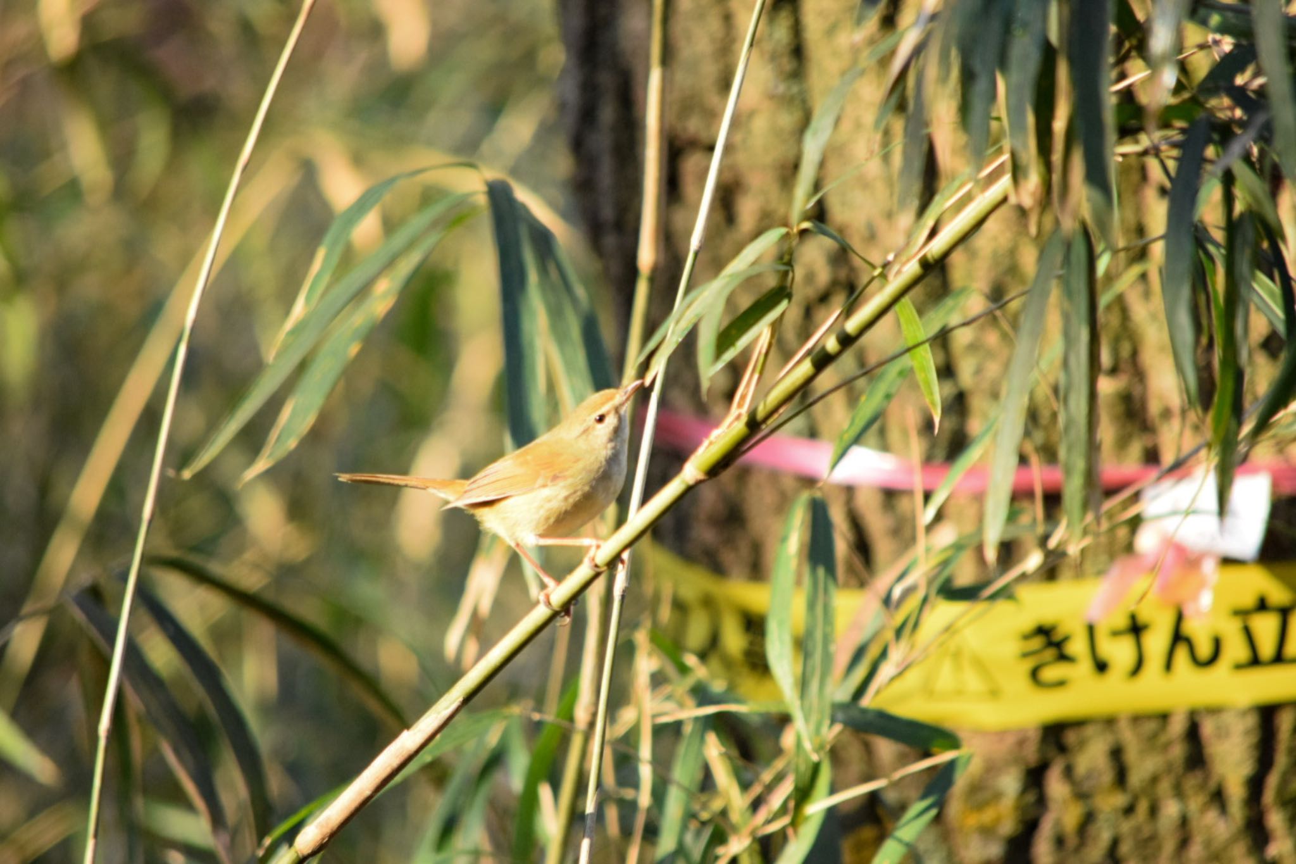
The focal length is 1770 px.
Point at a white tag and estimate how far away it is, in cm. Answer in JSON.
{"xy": [1207, 513], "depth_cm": 88.7}
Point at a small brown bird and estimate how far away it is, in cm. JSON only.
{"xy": [545, 480], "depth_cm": 89.6}
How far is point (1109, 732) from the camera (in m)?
0.97
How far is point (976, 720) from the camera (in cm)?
97.1
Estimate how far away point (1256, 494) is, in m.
0.91
